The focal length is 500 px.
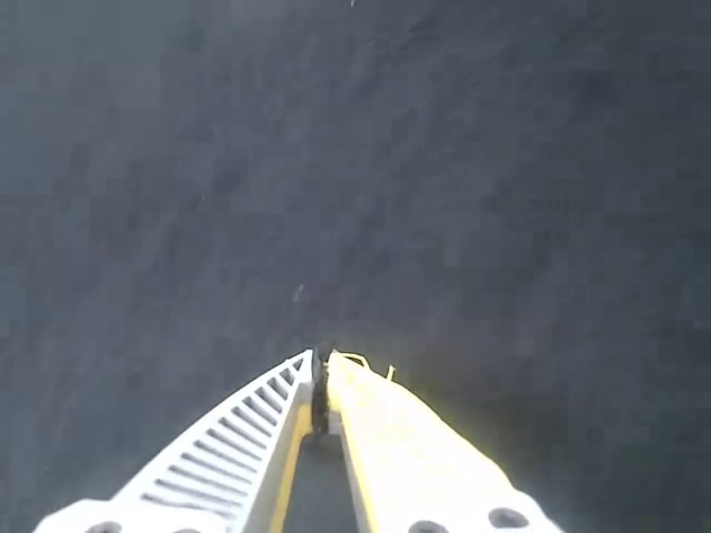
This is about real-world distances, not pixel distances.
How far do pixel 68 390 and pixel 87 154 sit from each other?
94 millimetres

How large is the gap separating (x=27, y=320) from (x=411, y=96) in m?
0.162

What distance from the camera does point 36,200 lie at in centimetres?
20.2

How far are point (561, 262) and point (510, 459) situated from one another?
0.202ft

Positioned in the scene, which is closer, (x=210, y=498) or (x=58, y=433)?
(x=210, y=498)

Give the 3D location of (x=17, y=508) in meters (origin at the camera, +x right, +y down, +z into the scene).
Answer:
(-0.105, 0.079, 0.161)

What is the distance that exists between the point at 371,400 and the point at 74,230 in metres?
0.145

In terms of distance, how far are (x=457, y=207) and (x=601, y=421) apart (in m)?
0.078

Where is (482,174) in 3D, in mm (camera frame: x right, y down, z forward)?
(48, -30, 174)

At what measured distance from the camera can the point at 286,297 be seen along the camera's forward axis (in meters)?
0.174

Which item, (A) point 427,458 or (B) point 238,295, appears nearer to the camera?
(A) point 427,458

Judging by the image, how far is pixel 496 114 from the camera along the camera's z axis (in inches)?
7.09

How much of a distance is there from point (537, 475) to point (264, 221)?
0.393 ft

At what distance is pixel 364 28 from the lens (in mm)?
202

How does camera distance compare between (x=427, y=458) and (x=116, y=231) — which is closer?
(x=427, y=458)

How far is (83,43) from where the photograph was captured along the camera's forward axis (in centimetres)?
22.6

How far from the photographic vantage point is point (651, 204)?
0.528 feet

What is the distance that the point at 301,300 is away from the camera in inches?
6.80

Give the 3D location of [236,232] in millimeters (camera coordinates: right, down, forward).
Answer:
(-39, -10, 185)

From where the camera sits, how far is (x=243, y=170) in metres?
0.193

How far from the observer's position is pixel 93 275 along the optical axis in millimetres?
185
